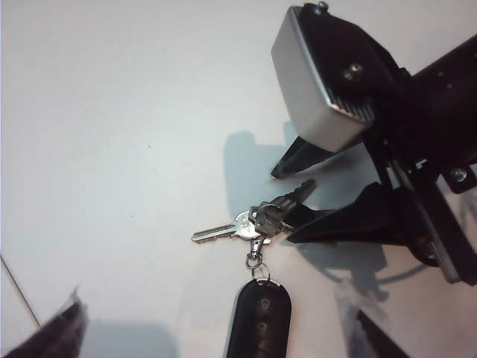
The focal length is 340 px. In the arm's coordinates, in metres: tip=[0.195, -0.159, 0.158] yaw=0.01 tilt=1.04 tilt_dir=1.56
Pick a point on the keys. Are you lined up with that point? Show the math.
Keys: pixel (257, 219)
Spot straight below the gripper: (218, 350)
Gap right in the picture ≈ 0.023 m
Gap up in the picture ≈ 0.084 m
Picture right, in the arm's axes = (cos(yaw), sin(yaw)) = (cos(0.01), sin(0.01)) = (1.000, 0.010)
Picture up, in the arm's axes = (-sin(yaw), cos(yaw)) = (-0.010, 1.000)
Move = gap right · picture right + gap up · picture up = 0.023 · (1.000, 0.010) + 0.084 · (-0.010, 1.000) = (0.022, 0.084) m
Goal = tip + move = (0.195, -0.159) + (0.022, 0.084) = (0.217, -0.075) m
Distance to move = √(0.022² + 0.084²) = 0.087 m
Lined up (within 0.02 m)? 0.087 ≥ 0.02, so no
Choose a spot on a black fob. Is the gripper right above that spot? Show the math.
Black fob: pixel (257, 324)
Spot straight below the gripper: (218, 350)
Gap right in the picture ≈ 0.022 m
Gap up in the picture ≈ 0.013 m
Picture right, in the arm's axes = (cos(yaw), sin(yaw)) = (cos(0.01), sin(0.01)) = (1.000, 0.010)
Picture up, in the arm's axes = (-sin(yaw), cos(yaw)) = (-0.010, 1.000)
Move = gap right · picture right + gap up · picture up = 0.022 · (1.000, 0.010) + 0.013 · (-0.010, 1.000) = (0.022, 0.013) m
Goal = tip + move = (0.195, -0.159) + (0.022, 0.013) = (0.217, -0.146) m
Distance to move = √(0.022² + 0.013²) = 0.026 m
Lined up (within 0.02 m)? 0.026 ≥ 0.02, so no
